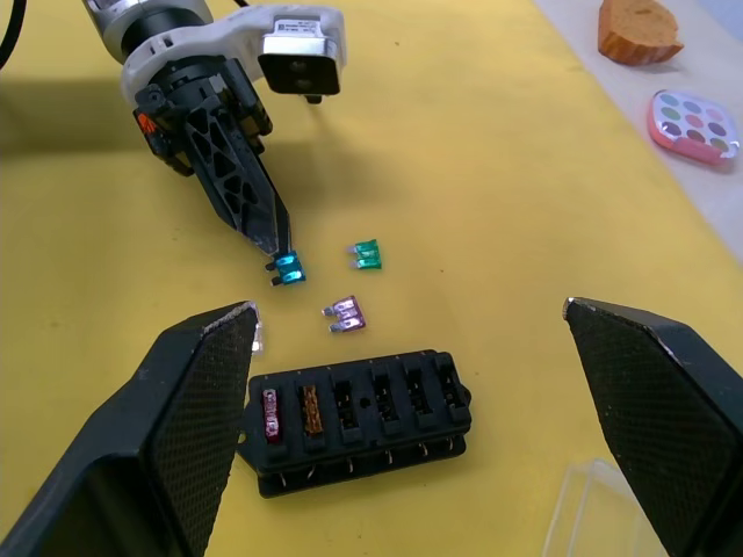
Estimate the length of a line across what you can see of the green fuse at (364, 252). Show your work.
Actual size: about 1.6 cm
Edge pixels: (362, 241), (367, 268)
Apparent size = sqrt((367 - 362)^2 + (268 - 241)^2) = 27 px
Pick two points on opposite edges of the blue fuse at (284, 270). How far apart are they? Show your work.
Actual size: about 1.5 cm
Edge pixels: (280, 255), (289, 283)
Apparent size = sqrt((289 - 280)^2 + (283 - 255)^2) = 29 px
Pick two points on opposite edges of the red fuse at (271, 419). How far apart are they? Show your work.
Actual size: about 2.1 cm
Edge pixels: (269, 389), (273, 443)
Apparent size = sqrt((273 - 269)^2 + (443 - 389)^2) = 54 px
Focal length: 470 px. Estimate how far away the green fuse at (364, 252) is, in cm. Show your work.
Depth = focal length * actual size / apparent size = 470 * 1.6 / 27 = 27.9 cm
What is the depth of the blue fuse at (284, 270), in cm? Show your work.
Depth = focal length * actual size / apparent size = 470 * 1.5 / 29 = 24.3 cm
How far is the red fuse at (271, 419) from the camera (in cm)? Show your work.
Depth = focal length * actual size / apparent size = 470 * 2.1 / 54 = 18.3 cm
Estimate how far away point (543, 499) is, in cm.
20.9
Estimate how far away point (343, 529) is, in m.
0.19
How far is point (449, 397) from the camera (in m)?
0.20
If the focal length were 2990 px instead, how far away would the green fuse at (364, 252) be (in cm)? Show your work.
Depth = focal length * actual size / apparent size = 2990 * 1.6 / 27 = 177.2 cm
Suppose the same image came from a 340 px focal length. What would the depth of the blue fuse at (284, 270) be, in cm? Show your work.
Depth = focal length * actual size / apparent size = 340 * 1.5 / 29 = 17.6 cm
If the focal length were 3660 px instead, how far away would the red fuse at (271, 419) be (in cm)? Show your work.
Depth = focal length * actual size / apparent size = 3660 * 2.1 / 54 = 142.3 cm
